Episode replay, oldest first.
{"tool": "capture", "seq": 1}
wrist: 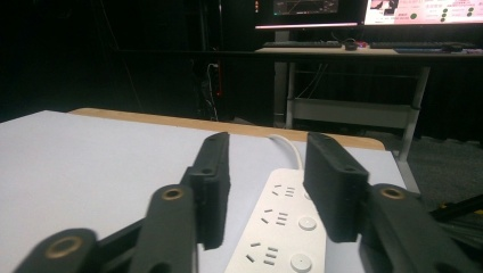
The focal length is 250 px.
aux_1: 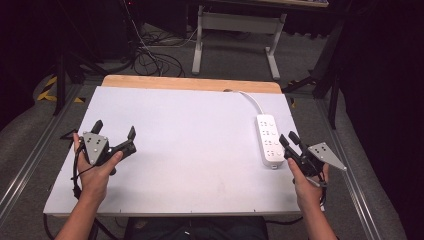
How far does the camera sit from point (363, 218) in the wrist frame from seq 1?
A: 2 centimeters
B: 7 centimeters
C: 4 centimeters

B: 7 centimeters

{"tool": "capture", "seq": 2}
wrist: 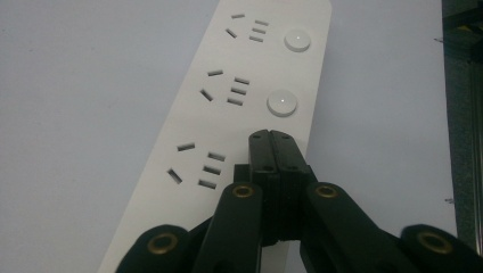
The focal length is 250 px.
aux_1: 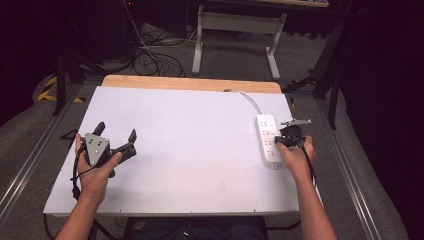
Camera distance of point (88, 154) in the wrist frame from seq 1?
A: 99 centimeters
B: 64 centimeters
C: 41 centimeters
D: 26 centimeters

C: 41 centimeters

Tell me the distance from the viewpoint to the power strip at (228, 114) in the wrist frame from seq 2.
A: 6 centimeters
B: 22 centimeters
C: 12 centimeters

C: 12 centimeters

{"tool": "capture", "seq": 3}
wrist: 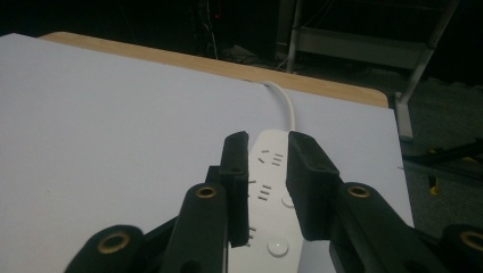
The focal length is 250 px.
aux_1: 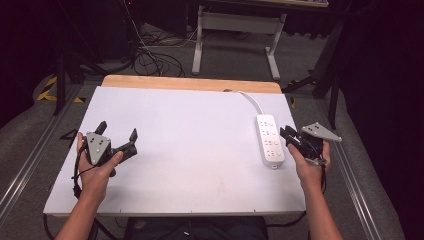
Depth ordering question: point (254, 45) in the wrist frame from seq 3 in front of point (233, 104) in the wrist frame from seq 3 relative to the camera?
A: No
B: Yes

A: No

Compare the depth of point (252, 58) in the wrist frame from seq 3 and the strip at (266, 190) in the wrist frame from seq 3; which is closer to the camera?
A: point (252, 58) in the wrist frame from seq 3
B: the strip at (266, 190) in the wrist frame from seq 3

B: the strip at (266, 190) in the wrist frame from seq 3

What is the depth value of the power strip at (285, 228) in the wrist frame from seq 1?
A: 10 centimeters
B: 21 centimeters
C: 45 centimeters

B: 21 centimeters

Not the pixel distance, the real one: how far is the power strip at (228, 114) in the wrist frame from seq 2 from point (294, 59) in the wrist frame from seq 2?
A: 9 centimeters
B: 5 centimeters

B: 5 centimeters

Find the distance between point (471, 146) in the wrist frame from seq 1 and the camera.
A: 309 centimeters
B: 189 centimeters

B: 189 centimeters

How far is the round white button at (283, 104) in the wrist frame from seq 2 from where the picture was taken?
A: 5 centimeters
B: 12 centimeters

B: 12 centimeters

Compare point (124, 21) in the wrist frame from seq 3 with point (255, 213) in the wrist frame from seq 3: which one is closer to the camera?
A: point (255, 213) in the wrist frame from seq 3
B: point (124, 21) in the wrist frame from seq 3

A: point (255, 213) in the wrist frame from seq 3

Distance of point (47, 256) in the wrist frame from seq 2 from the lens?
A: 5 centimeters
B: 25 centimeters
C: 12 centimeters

C: 12 centimeters

